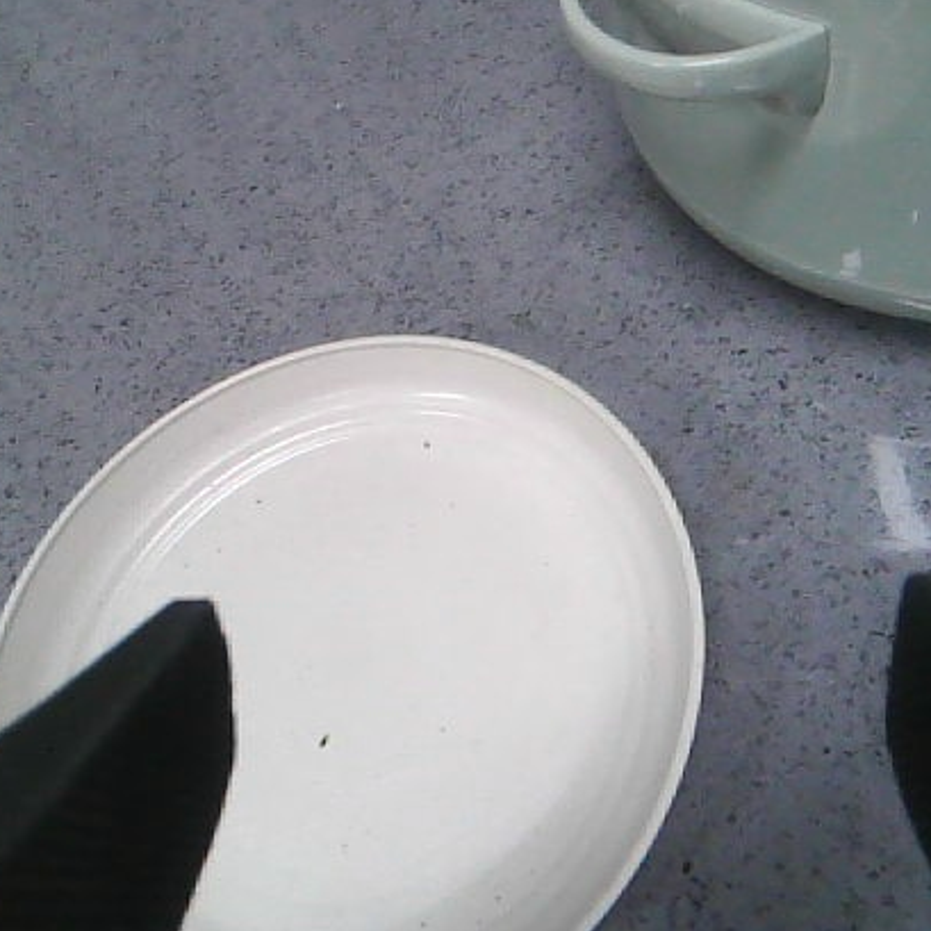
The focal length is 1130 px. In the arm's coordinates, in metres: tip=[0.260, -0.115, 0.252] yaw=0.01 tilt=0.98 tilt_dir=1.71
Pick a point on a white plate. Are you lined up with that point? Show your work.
White plate: pixel (383, 565)
Going straight down, the gripper lands at: (680, 925)
Gap right in the picture ≈ -0.080 m
Gap up in the picture ≈ 0.096 m
Picture right, in the arm's axes = (cos(yaw), sin(yaw)) = (cos(0.01), sin(0.01)) = (1.000, 0.010)
Picture up, in the arm's axes = (-sin(yaw), cos(yaw)) = (-0.010, 1.000)
Move = gap right × picture right + gap up × picture up = -0.080 × (1.000, 0.010) + 0.096 × (-0.010, 1.000) = (-0.081, 0.095) m
New position = tip + move = (0.260, -0.115) + (-0.081, 0.095) = (0.179, -0.020) m
Length of the move = √((-0.081)² + 0.095²) = 0.125 m
Lined up (within 0.02 m)? 0.125 ≥ 0.02, so no
